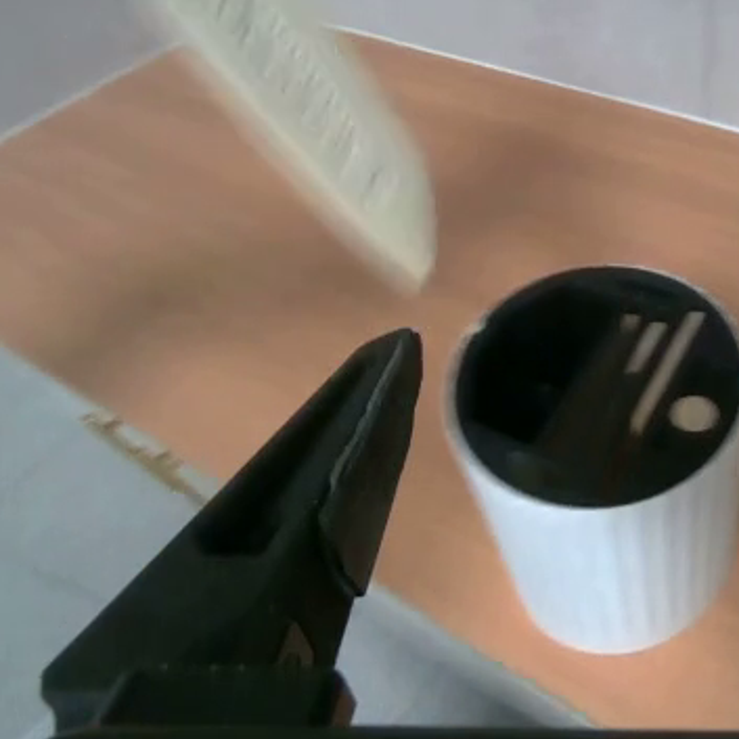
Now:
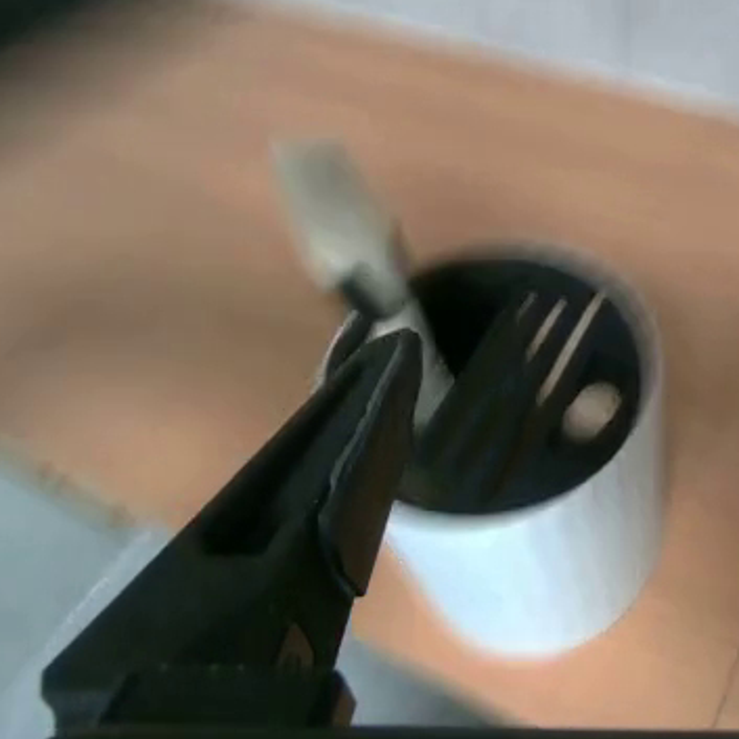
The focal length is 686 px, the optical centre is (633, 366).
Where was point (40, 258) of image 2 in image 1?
[162, 263]
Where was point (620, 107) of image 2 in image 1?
[697, 142]
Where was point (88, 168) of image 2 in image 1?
[206, 182]
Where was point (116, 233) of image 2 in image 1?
[228, 242]
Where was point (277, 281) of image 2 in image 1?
[373, 292]
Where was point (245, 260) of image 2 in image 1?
[345, 272]
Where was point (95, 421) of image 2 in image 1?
[207, 413]
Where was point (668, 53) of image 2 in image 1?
out of view
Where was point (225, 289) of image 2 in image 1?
[325, 298]
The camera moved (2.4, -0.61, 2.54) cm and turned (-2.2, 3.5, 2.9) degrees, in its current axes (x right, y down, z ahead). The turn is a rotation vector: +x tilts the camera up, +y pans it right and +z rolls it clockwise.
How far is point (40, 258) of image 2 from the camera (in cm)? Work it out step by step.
Match in image 1: (162, 263)
Lens distortion: too large to triangulate
Depth by eye ~ 62.1 cm
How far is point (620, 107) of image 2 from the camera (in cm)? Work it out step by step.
Match in image 1: (697, 142)
Lens distortion: small
Without the rotation = (697, 142) rotated by (2.2, -3.5, -2.9) degrees = (643, 111)
Parallax in x = 643 - 620 = 23 px
Pixels from centre = 643 - 633 = 10 px
Depth = (focal length * move right - pixels from centre * move ahead) / parallax = (686 * 2.4 - 10 * 2.54) / 23 = (1646.4 - 25.4) / 23 = 1621 / 23 = 70.5 cm
